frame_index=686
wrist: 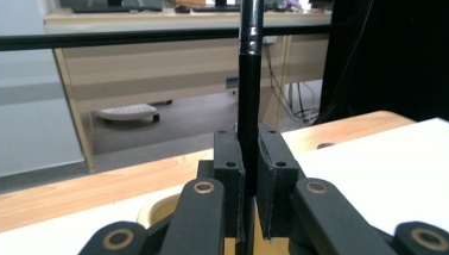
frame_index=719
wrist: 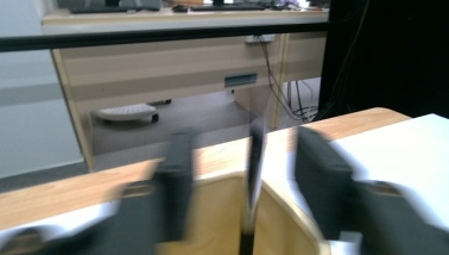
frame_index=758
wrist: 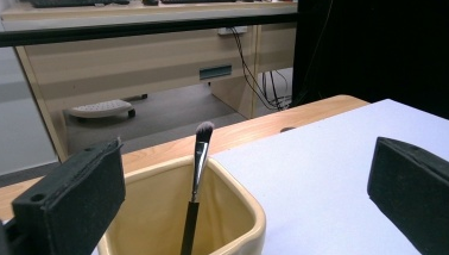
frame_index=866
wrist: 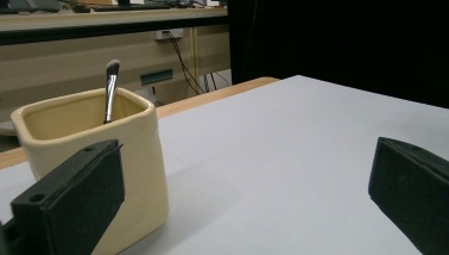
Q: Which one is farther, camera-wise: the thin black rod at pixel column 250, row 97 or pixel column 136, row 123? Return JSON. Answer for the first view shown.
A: {"result": "pixel column 136, row 123"}
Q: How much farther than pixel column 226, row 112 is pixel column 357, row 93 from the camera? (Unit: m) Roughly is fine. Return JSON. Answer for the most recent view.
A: {"result_m": 0.08}
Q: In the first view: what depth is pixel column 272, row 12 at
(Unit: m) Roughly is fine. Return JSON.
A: {"result_m": 1.51}
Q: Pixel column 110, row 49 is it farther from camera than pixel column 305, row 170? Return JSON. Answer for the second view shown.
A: {"result": true}
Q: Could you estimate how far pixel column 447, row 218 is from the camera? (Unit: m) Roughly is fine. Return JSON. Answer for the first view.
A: {"result_m": 0.28}
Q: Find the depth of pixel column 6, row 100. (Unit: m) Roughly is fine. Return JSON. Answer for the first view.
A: {"result_m": 1.06}
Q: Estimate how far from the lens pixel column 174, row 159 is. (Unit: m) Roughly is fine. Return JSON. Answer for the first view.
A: {"result_m": 0.40}
